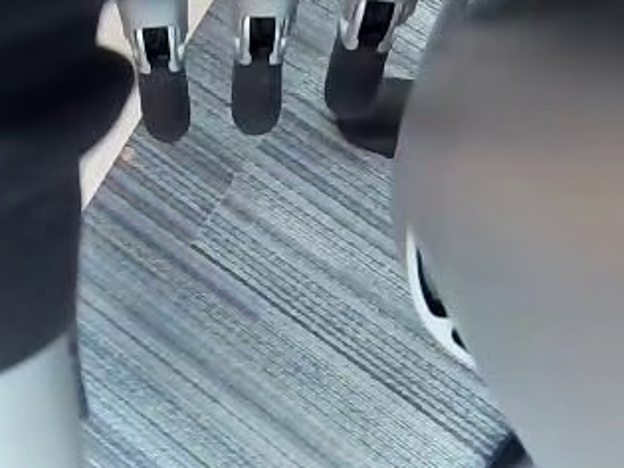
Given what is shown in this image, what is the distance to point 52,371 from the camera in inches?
2.38

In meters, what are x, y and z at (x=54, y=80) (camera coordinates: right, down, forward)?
(-0.022, -0.013, 0.050)

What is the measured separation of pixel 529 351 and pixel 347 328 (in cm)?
49.7

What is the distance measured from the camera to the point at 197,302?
60.7 cm

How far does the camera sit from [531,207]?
0.108 meters

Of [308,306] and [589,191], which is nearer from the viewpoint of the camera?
[589,191]

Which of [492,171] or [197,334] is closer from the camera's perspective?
[492,171]

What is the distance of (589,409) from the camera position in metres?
0.100

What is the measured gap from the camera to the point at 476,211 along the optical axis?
123mm

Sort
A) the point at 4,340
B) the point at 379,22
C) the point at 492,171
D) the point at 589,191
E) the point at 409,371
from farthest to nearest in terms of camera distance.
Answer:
1. the point at 409,371
2. the point at 379,22
3. the point at 492,171
4. the point at 589,191
5. the point at 4,340

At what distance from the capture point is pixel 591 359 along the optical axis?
0.326 feet

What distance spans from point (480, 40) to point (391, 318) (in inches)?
19.22

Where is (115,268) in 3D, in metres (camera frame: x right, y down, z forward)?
(-0.207, 0.036, 0.610)

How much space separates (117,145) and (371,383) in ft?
1.144

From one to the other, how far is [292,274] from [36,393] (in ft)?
1.791

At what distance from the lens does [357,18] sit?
0.155 meters

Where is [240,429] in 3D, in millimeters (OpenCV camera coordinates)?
(-73, 200, 607)

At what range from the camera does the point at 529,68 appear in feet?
0.361

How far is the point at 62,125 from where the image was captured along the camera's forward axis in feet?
0.169

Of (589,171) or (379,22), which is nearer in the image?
(589,171)

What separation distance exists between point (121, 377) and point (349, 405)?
0.778ft

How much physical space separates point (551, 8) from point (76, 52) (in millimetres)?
85

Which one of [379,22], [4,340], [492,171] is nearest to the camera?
[4,340]
